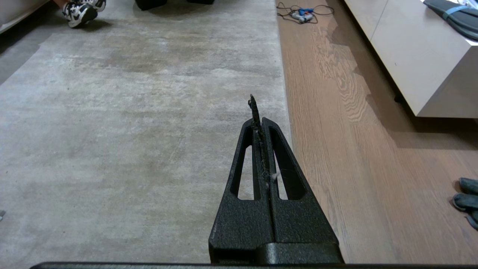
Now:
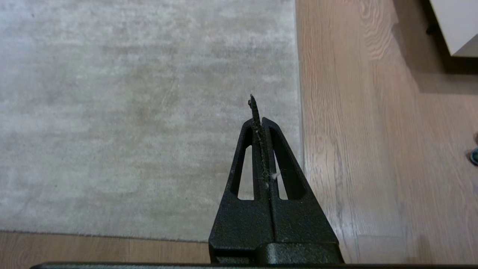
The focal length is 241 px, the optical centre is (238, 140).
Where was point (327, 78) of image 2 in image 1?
[315, 136]
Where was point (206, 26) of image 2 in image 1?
[211, 96]
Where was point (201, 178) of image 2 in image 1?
[203, 224]
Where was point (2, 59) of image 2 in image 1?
[37, 122]
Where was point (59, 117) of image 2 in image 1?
[77, 169]
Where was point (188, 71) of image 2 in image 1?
[194, 131]
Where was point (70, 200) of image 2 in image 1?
[75, 246]
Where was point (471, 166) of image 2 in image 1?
[456, 212]
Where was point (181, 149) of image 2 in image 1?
[186, 197]
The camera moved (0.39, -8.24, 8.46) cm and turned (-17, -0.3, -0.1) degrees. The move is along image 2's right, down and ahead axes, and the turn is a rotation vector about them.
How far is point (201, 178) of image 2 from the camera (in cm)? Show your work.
In image 1: (203, 224)
Lens distortion: small
Without the rotation = (203, 224) rotated by (17, 0.3, 0.1) degrees = (206, 149)
Shift in y = 149 - 178 = -29 px
Pixels from centre = 149 - 140 = 9 px
Depth = (focal length × move down - pixels from centre × move ahead) / shift = (241 × (-8.24) - 9 × 8.46) / (-29) = (-1985.84 - 76.14) / (-29) = -2061.98 / (-29) = 71.1 cm
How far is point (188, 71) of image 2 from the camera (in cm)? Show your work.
In image 1: (194, 131)
Lens distortion: small
Without the rotation = (194, 131) rotated by (17, 0.3, 0.1) degrees = (193, 56)
Shift in y = 56 - 71 = -15 px
Pixels from centre = 56 - 140 = -84 px
Depth = (focal length × move down - pixels from centre × move ahead) / shift = (241 × (-8.24) - (-84) × 8.46) / (-15) = (-1985.84 - (-710.64)) / (-15) = -1275.2 / (-15) = 85.0 cm
